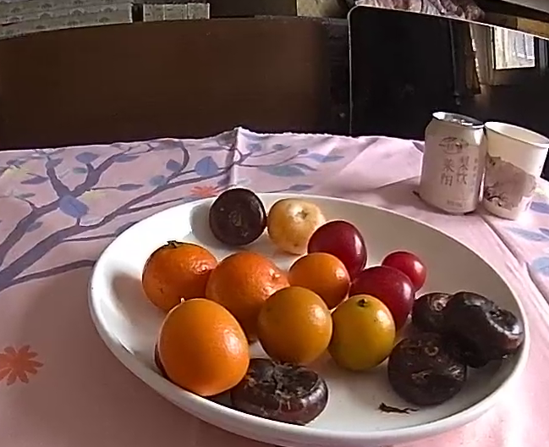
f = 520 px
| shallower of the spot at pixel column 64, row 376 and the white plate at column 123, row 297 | the spot at pixel column 64, row 376 |
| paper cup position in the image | column 513, row 168 |
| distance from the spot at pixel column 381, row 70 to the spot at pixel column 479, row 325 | 102.7 cm |
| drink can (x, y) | column 452, row 162 |
